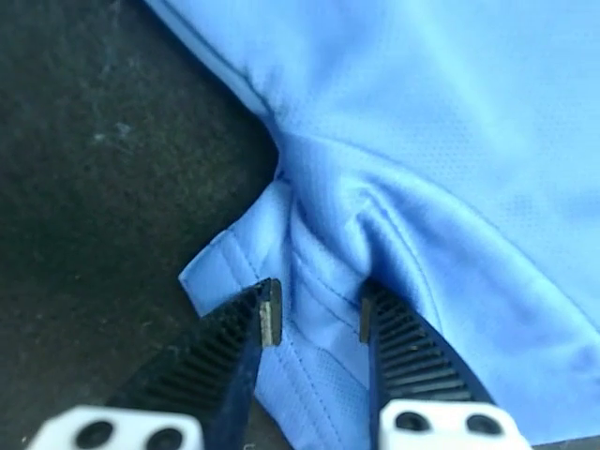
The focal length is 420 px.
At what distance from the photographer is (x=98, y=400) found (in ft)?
0.47

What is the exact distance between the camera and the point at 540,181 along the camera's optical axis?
4.35 inches

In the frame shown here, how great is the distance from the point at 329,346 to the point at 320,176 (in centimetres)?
5.6

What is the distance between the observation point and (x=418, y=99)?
0.320 ft

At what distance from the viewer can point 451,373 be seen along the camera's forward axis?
89 mm

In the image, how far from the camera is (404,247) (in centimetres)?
11.1

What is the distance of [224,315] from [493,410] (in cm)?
6.3

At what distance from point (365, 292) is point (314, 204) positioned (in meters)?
0.03

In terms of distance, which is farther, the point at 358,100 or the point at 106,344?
the point at 106,344

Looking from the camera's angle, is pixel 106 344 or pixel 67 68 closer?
pixel 67 68

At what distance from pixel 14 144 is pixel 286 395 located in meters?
0.10

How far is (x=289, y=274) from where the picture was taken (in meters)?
0.12

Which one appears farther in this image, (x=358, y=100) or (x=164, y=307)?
(x=164, y=307)

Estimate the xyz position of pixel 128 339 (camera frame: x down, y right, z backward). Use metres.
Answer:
(0.035, -0.056, -0.131)

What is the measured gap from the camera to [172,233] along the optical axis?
0.12 meters

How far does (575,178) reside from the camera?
0.11 m

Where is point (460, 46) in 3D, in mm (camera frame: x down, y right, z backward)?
(-40, 34, -96)
